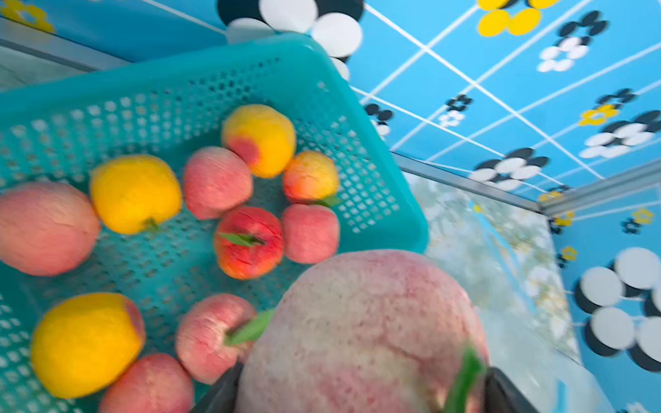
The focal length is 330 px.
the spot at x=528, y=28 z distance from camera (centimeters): 34
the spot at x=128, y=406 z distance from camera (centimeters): 25
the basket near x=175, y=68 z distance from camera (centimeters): 28
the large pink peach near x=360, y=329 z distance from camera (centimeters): 8
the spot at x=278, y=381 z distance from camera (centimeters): 8
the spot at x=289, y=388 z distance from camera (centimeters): 8
